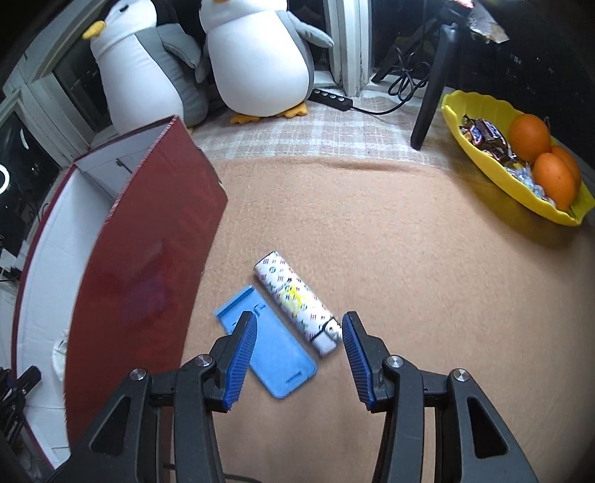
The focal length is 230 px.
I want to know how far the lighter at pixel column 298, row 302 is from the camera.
15.3 cm.
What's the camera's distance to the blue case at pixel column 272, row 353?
14.8 cm.
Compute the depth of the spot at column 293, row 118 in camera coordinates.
25.9 cm.
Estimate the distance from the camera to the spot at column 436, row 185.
18.9 cm.
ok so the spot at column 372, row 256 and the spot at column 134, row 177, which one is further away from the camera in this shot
The spot at column 372, row 256.
